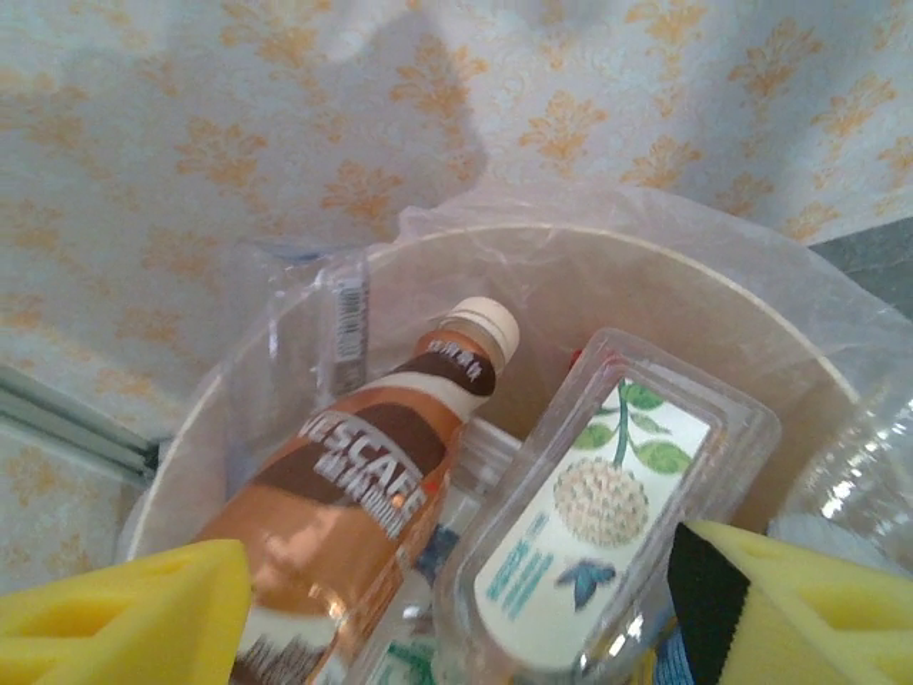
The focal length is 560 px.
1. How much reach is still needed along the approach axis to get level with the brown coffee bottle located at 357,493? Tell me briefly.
Looks like 52 mm.
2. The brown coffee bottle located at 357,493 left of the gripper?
yes
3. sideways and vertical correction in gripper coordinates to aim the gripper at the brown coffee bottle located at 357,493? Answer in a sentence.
Shift 27 mm left and 32 mm down.
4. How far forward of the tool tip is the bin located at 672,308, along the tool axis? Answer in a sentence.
That'd be 144 mm.
